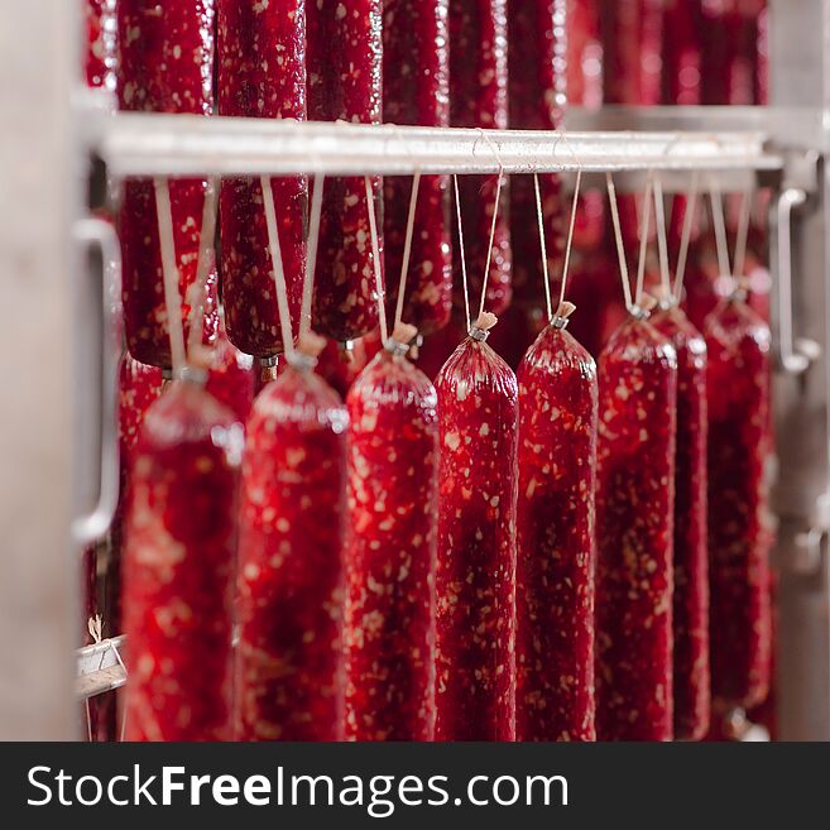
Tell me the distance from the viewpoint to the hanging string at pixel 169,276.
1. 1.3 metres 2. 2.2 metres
1.
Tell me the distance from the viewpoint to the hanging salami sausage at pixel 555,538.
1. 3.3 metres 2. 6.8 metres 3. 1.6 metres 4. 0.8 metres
3.
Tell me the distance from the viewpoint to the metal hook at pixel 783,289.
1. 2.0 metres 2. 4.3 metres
1.
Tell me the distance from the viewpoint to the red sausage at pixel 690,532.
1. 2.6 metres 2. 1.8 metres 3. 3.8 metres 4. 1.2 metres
2.
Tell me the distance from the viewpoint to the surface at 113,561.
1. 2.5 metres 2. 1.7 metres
2.
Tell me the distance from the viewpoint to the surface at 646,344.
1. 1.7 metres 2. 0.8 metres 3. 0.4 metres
1.
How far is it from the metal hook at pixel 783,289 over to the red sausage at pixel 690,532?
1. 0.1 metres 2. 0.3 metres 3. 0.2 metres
2.
